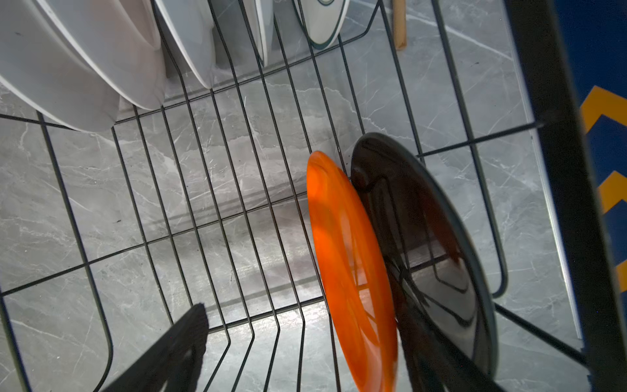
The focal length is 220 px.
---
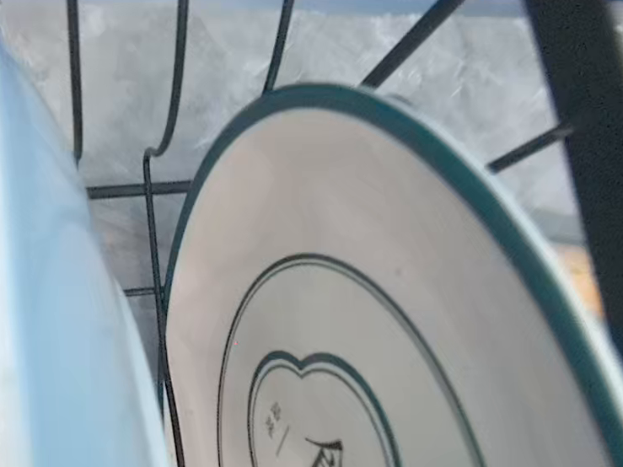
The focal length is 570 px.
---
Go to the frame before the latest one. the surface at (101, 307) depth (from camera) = 252 millimetres
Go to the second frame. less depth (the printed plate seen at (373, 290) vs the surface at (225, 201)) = The printed plate seen at (373, 290)
